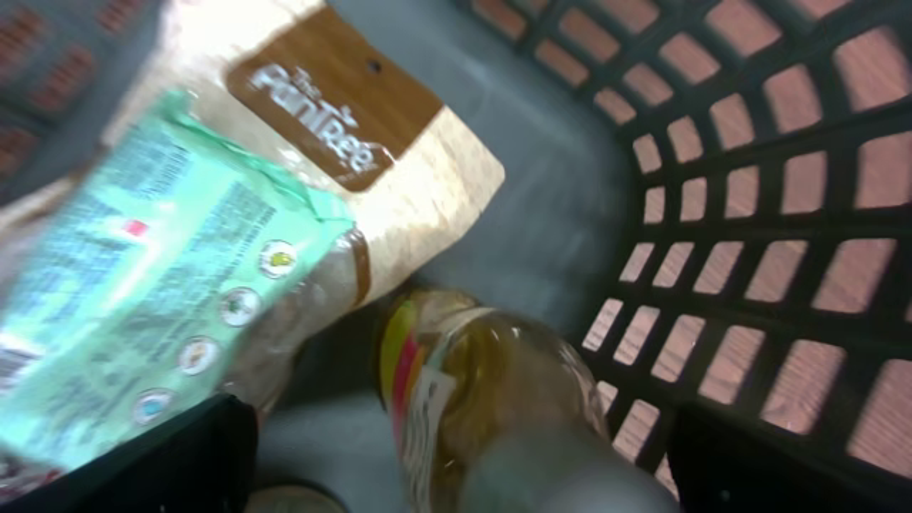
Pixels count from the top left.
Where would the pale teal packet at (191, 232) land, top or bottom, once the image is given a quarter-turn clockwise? Top
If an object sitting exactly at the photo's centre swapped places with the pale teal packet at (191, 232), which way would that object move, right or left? Left
